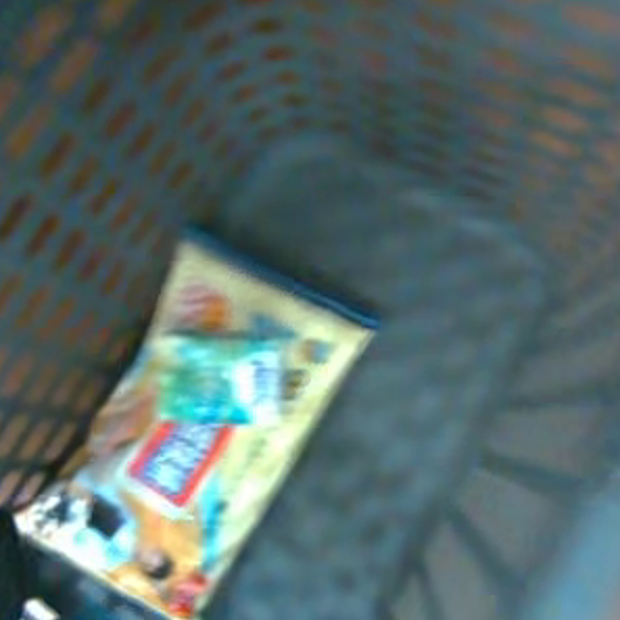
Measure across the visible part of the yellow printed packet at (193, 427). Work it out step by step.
Actual span ≈ 21.0 cm
Opposite edges: (105, 582), (280, 276)
Span in the image = √((280 - 105)² + (582 - 276)²) = 353 px
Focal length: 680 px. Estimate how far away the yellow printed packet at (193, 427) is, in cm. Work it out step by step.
Distance from the camera = focal length · actual span / span in the image = 680 · 21.0 / 353 = 40.5 cm
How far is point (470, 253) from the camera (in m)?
0.448
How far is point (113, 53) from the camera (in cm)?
31.7
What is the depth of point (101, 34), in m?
0.305
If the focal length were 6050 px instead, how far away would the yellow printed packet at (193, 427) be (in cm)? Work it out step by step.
Distance from the camera = focal length · actual span / span in the image = 6050 · 21.0 / 353 = 359.9 cm
